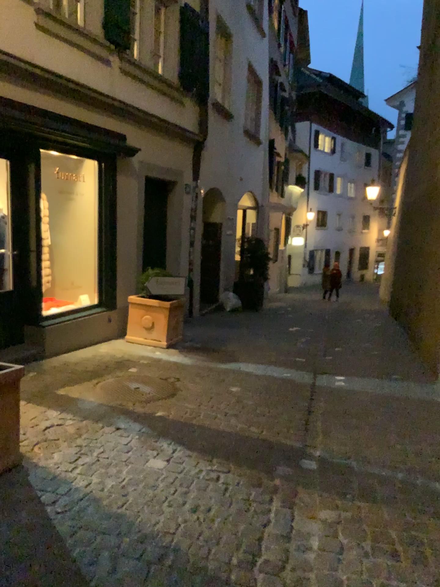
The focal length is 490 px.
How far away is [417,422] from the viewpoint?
3.76m

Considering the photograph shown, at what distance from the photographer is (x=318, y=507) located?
8.18ft

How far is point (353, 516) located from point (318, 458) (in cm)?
65

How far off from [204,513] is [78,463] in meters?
0.82

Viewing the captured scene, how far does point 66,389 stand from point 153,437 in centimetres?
113

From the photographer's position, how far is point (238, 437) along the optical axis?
3285 mm

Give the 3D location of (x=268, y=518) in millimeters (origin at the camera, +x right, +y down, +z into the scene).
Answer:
(237, 1118, 2371)

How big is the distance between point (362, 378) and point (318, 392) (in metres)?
0.71

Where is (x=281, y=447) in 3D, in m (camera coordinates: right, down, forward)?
(0.41, 1.04, 3.18)

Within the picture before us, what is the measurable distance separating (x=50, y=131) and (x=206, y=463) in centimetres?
342

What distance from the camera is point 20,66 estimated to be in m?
4.30

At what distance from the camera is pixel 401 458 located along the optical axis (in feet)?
10.1

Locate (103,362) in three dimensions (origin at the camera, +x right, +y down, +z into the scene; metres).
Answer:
(-1.15, 0.74, 4.84)

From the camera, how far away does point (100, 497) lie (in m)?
2.41

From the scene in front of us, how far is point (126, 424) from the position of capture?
11.0 ft

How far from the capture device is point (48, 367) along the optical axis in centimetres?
455

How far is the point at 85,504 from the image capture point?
234cm

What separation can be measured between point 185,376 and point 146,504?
225 centimetres
